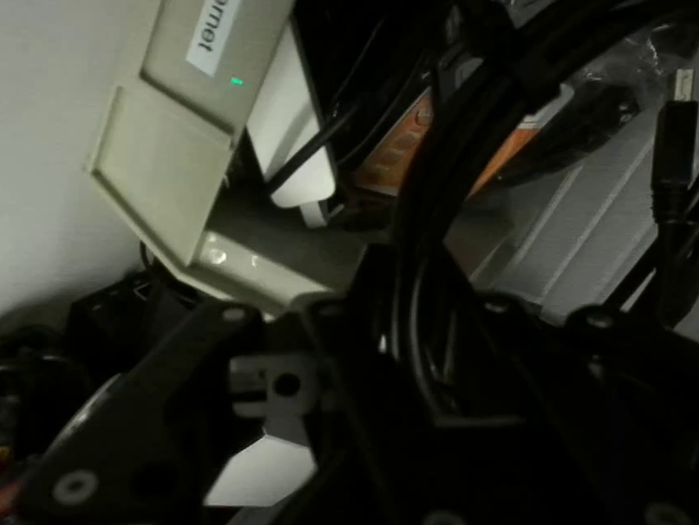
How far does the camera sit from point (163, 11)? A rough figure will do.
18 centimeters.

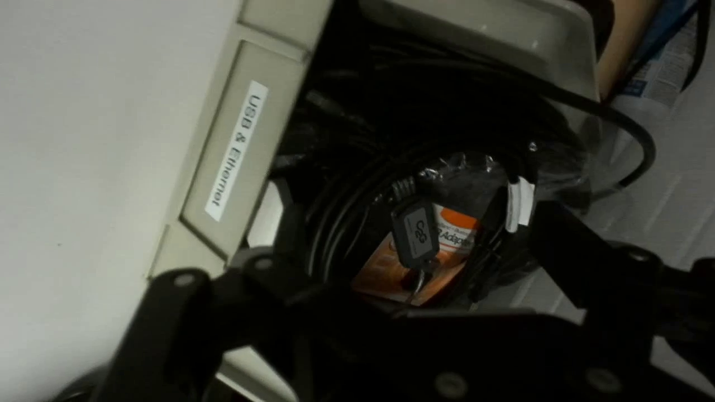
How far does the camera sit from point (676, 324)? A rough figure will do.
11 centimeters.

